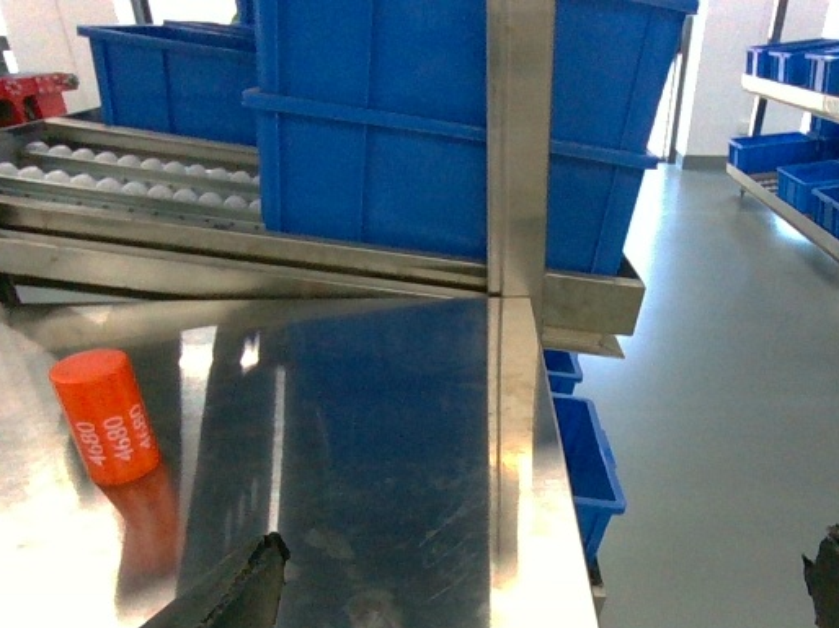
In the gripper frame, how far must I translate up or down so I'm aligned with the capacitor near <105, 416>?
It's 14.9 centimeters down.
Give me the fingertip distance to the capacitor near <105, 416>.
That's about 41.2 centimeters.
